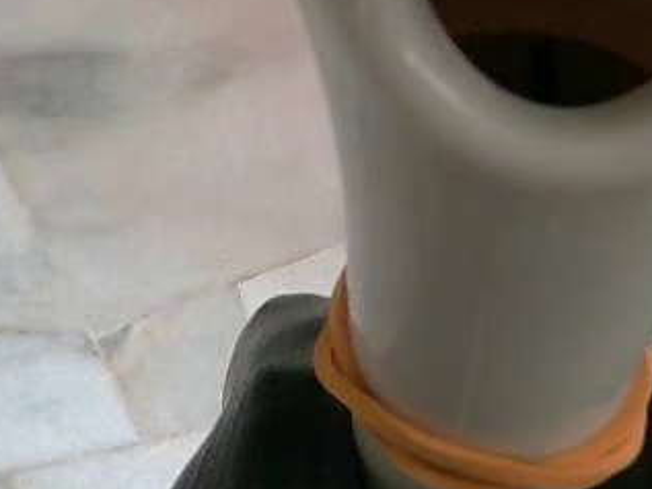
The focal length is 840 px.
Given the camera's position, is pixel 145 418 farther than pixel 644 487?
Yes

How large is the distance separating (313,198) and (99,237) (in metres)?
0.191

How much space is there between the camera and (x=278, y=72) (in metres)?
0.652

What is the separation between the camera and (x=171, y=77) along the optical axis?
0.679 meters

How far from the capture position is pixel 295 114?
0.652m

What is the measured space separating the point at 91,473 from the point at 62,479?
0.029 metres

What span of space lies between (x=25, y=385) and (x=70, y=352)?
5.5 cm

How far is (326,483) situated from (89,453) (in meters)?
0.727

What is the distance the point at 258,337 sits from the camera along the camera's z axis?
8.0cm

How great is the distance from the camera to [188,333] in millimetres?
705

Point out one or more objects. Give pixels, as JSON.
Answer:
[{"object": "beige handle", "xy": [494, 305]}, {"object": "orange rubber band", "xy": [488, 465]}]

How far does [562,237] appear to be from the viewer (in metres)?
0.057

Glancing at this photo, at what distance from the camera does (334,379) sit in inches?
2.46

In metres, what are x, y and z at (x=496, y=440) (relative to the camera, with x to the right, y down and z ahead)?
(0.012, 0.014, 0.058)

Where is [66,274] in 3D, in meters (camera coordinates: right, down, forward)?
(-0.219, 0.026, 0.730)

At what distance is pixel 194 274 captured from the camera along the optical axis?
2.288 feet

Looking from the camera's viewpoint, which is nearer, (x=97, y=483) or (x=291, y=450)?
(x=291, y=450)

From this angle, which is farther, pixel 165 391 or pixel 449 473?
pixel 165 391
